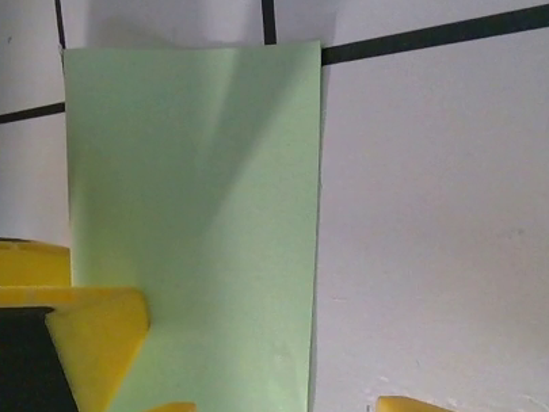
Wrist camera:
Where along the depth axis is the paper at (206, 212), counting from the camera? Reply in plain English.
The estimated depth of the paper at (206, 212) from the camera is 16.0 cm.
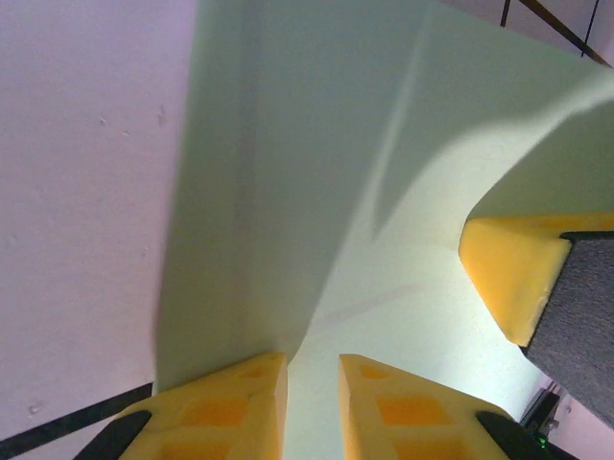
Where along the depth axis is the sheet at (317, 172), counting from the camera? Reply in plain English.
The estimated depth of the sheet at (317, 172) from the camera is 8.6 cm.
